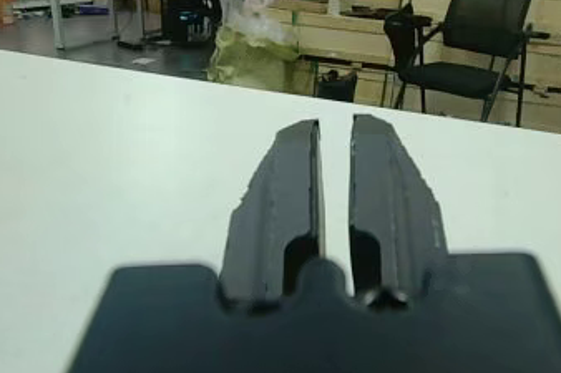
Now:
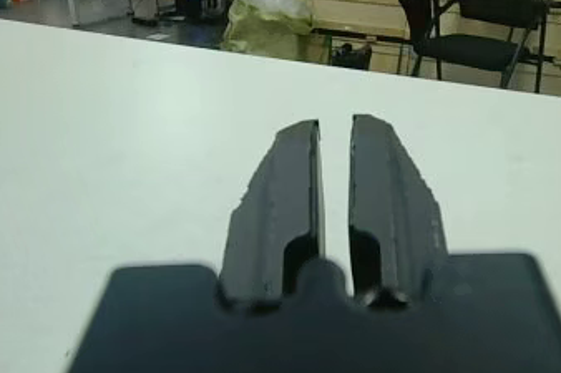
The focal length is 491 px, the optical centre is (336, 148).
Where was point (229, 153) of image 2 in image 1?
[217, 185]
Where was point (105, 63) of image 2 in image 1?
[92, 93]
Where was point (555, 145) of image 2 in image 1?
[536, 177]
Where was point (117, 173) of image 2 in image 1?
[103, 206]
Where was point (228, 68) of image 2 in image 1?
[215, 96]
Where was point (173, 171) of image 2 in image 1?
[160, 204]
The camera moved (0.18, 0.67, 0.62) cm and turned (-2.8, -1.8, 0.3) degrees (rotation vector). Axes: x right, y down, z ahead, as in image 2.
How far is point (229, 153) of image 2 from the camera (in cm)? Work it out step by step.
Same point in image 1: (217, 185)
Lens distortion: small
Without the rotation = (217, 185) rotated by (2.8, 1.8, -0.3) degrees = (234, 161)
Disparity in y = 161 - 153 = 8 px, too small to triangulate
Depth by eye ≈ 38.1 cm
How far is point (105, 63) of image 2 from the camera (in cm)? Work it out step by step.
Same point in image 1: (92, 93)
Lens distortion: small
Without the rotation = (92, 93) rotated by (2.8, 1.8, -0.3) degrees = (109, 71)
Disparity in y = 71 - 63 = 8 px, too small to triangulate
Depth by eye ≈ 57.6 cm
